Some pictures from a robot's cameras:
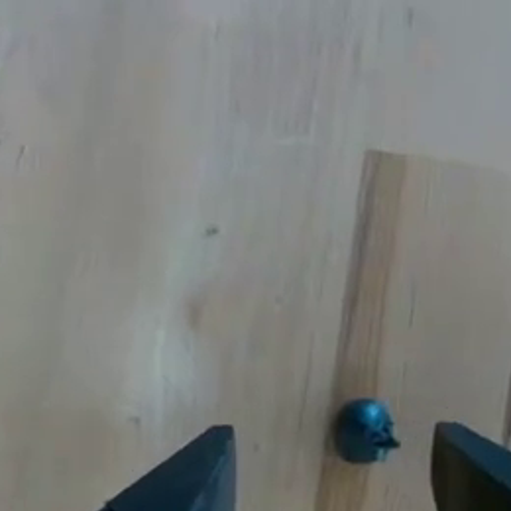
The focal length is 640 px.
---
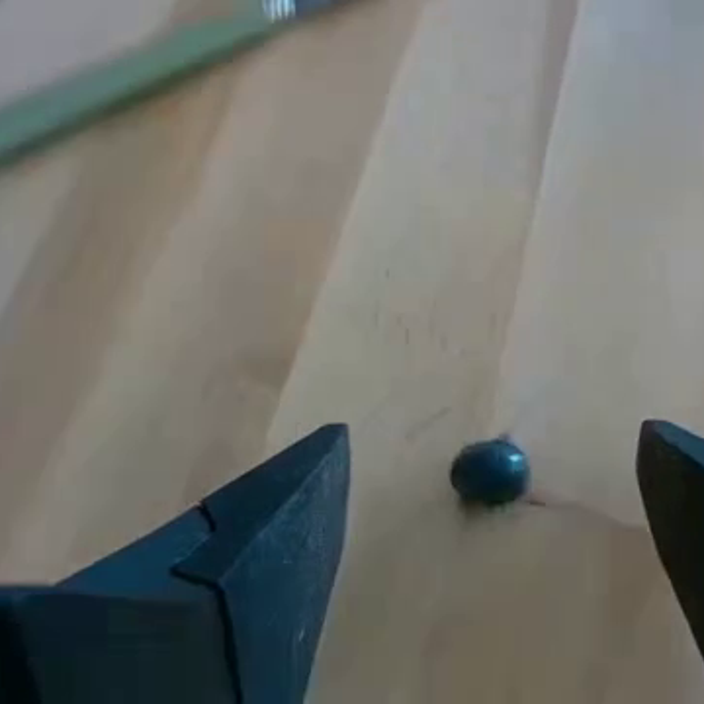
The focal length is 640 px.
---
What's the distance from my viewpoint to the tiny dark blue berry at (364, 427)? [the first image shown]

14.7 cm.

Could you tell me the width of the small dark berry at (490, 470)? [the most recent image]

1.6 cm.

